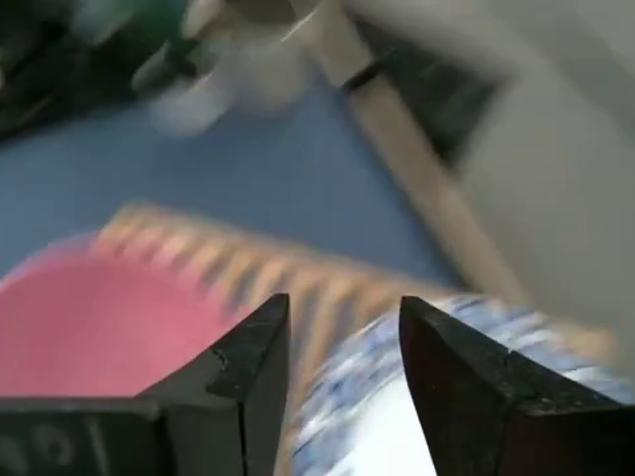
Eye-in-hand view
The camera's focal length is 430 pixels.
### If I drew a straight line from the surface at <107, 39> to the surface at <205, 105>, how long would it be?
12 centimeters

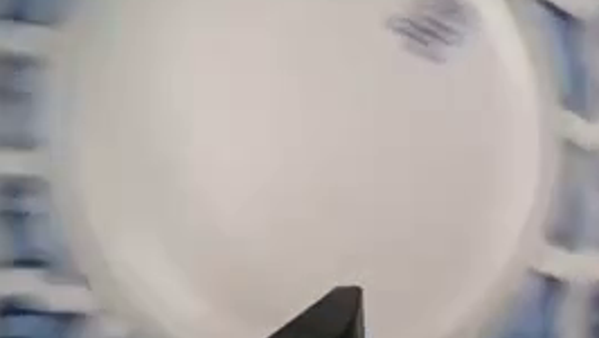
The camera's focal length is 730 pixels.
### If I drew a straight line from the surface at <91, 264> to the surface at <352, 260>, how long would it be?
7 centimeters

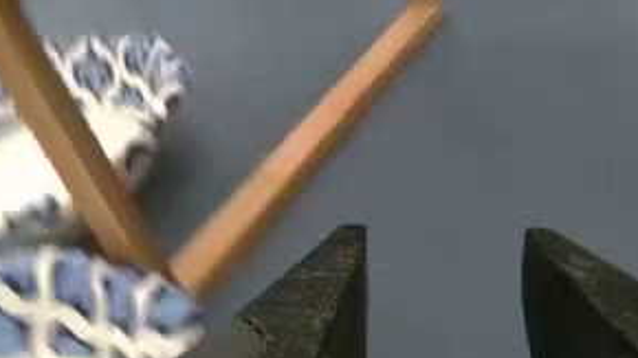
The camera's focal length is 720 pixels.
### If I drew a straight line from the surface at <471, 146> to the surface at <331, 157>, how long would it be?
7 centimeters

